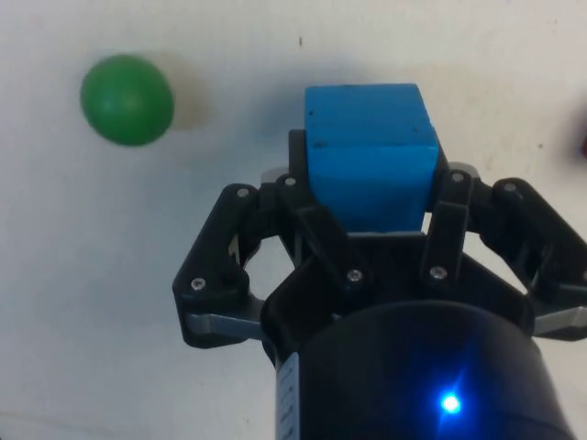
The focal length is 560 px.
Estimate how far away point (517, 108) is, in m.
0.310
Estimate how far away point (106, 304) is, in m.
0.411
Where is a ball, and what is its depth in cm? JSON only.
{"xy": [127, 99], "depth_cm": 25.7}
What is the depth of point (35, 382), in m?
0.474
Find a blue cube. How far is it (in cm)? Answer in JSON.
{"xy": [370, 151], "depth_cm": 18.1}
